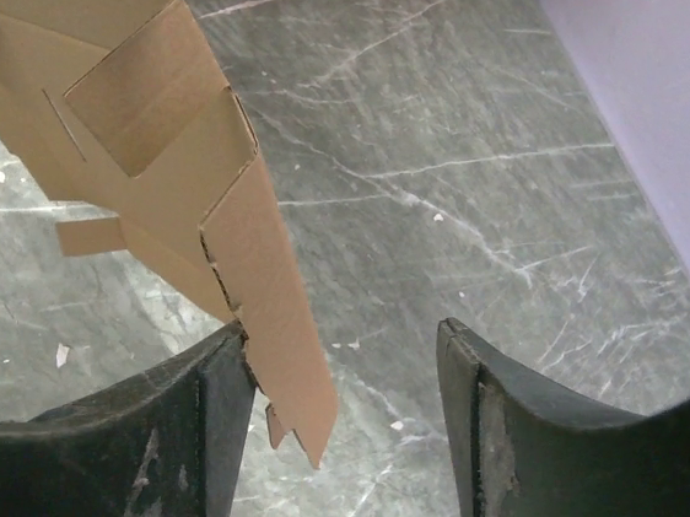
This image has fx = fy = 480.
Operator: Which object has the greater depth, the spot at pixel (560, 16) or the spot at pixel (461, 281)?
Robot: The spot at pixel (560, 16) is further.
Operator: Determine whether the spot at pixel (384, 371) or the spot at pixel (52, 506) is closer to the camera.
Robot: The spot at pixel (52, 506), by the look of it.
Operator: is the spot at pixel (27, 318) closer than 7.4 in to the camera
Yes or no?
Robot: no
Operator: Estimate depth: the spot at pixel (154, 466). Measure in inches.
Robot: It's 3.4 in away.
